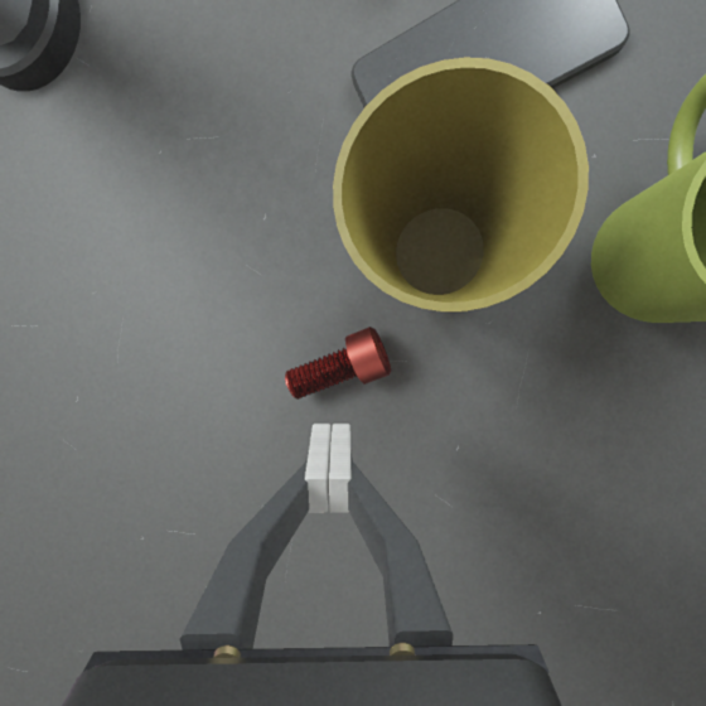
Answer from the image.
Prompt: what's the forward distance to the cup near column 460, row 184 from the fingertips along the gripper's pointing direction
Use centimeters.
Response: Close to 8.0 centimeters.

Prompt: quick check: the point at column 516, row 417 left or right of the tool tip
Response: Hmm, right.

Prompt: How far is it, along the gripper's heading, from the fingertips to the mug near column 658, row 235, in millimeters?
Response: 28 millimeters in the pointing direction.

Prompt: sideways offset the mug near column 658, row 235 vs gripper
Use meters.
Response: From here, 0.134 meters right.

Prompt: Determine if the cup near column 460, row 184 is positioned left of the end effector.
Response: no

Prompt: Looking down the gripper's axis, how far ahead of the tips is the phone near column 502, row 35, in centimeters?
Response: 13.0 centimeters forward.

